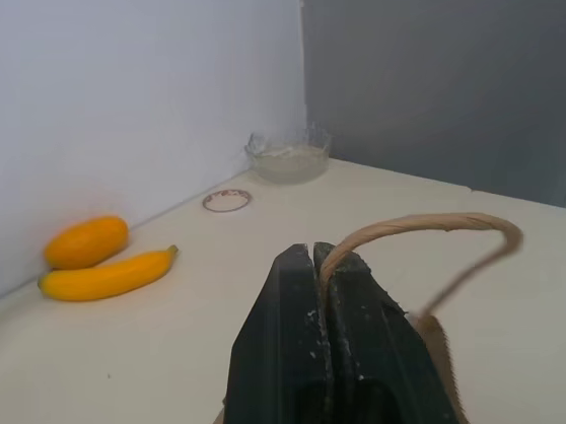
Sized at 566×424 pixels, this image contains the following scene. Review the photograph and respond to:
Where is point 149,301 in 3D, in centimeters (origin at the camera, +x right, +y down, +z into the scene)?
(-16.2, 10.9, 47.9)

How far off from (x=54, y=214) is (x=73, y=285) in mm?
123

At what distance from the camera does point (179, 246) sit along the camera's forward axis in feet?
1.916

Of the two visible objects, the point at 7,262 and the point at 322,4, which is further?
the point at 322,4

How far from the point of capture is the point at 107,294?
49.0 cm

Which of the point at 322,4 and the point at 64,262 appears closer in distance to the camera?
the point at 64,262

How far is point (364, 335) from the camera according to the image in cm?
6.2

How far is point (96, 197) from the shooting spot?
23.10 inches

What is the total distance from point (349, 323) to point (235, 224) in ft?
1.881

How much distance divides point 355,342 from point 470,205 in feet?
2.035

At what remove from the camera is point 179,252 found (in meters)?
0.570

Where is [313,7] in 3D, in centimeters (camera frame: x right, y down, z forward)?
(6.1, -40.6, 79.3)

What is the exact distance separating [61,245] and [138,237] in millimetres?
114

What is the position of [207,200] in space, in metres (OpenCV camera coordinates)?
(-0.136, -0.021, 0.715)

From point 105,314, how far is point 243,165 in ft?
1.398

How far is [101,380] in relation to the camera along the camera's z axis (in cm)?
38.0

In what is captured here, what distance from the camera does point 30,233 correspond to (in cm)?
53.0

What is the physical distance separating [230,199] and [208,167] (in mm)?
81

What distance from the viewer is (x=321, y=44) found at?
81.7 centimetres

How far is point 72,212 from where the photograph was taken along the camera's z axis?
0.565 m

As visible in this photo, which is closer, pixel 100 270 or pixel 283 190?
pixel 100 270
